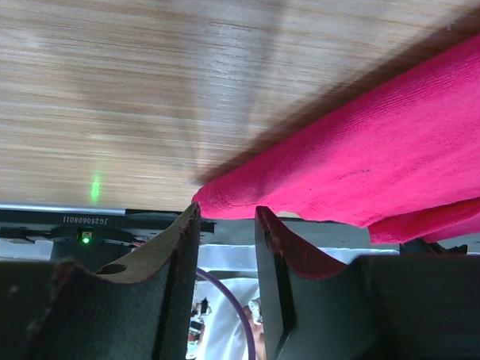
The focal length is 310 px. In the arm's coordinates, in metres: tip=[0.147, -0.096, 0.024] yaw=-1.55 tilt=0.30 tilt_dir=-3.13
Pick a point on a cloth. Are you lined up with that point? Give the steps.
Cloth: pixel (404, 150)
Spot straight below the gripper: (229, 199)
Error right in the picture: about 0.066 m
Error up in the picture: about 0.041 m
Picture right, in the arm's axes = (cos(yaw), sin(yaw)) = (cos(-1.55), sin(-1.55)) = (0.021, -1.000)
Picture up, in the arm's axes = (-sin(yaw), cos(yaw)) = (1.000, 0.021)
Move = error right * picture right + error up * picture up = 0.066 * (0.021, -1.000) + 0.041 * (1.000, 0.021) = (0.042, -0.065) m
New position = tip + move = (0.147, -0.096) + (0.042, -0.065) = (0.189, -0.161) m
Distance to move = sqrt(0.042^2 + (-0.065)^2) = 0.077 m
Lined up (within 0.02 m)? 0.077 >= 0.02, so no
